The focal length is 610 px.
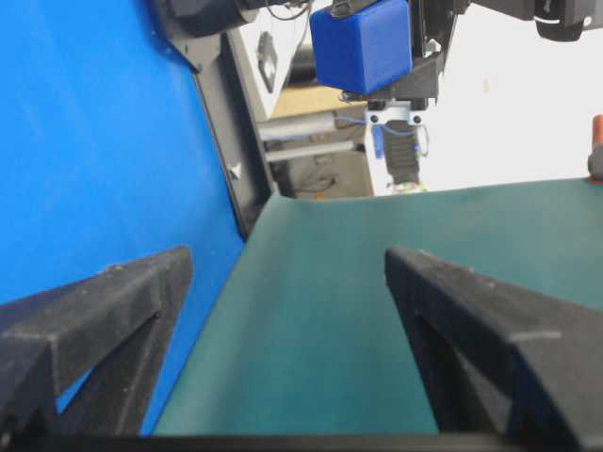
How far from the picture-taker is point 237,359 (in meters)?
0.703

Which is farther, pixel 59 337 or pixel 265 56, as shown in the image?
pixel 265 56

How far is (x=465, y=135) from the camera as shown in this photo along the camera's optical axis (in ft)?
10.281

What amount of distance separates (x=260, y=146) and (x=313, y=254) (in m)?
0.219

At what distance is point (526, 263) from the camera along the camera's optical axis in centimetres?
76.3

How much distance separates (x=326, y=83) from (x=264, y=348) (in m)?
0.439

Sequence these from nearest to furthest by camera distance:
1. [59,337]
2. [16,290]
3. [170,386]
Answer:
[59,337] < [16,290] < [170,386]

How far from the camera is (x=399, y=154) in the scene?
2643 mm

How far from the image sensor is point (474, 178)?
3.166m

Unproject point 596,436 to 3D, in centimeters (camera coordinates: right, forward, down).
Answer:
(3.6, 7.4, 2.4)

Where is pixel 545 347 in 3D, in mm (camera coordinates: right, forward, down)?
(36, 90, 17)

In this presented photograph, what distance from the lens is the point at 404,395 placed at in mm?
627

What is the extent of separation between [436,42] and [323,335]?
16.14 inches

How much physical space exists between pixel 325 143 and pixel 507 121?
1.026 meters

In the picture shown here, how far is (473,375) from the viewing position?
0.124 metres

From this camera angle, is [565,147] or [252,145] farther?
[565,147]

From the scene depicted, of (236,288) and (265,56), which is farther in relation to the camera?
(265,56)

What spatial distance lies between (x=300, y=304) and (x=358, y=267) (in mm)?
104

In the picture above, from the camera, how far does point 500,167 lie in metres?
3.136

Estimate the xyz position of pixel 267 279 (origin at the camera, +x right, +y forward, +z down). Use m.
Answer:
(-0.042, 0.843, 0.063)

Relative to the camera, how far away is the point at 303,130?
280.1cm

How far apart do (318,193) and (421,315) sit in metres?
3.131

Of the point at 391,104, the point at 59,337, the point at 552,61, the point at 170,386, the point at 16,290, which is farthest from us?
the point at 552,61
